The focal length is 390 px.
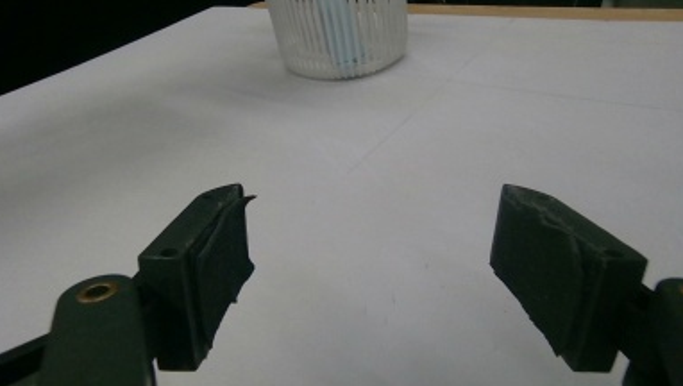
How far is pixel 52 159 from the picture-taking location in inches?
12.70

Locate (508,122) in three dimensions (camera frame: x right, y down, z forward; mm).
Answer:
(108, -46, 252)

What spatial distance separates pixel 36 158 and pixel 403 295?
1.114ft

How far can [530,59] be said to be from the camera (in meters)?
0.315

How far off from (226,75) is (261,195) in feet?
0.724

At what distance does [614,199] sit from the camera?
18.8 centimetres

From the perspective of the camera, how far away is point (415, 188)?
218 mm

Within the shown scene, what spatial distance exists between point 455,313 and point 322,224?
8.3 cm

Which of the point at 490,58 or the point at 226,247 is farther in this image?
the point at 490,58

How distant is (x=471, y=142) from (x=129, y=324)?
0.728ft

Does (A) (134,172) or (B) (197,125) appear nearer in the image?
(A) (134,172)

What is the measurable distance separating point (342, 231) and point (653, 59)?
0.263m

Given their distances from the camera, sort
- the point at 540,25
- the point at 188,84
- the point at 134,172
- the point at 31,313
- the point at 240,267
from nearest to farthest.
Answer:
the point at 240,267
the point at 31,313
the point at 134,172
the point at 540,25
the point at 188,84

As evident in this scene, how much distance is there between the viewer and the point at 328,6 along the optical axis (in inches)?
11.78

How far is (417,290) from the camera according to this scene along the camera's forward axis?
6.59 inches

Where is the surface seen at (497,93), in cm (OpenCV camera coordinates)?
(11.3, -7.2, 28.2)

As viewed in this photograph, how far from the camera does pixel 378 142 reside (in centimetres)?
26.0

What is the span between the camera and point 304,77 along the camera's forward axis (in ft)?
1.193

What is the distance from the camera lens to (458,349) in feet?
0.475

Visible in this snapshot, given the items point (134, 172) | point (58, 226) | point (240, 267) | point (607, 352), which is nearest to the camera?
point (607, 352)

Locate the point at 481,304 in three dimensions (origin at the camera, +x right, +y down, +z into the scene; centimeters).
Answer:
(5.7, 4.6, 15.7)

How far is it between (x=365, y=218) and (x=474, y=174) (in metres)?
0.068
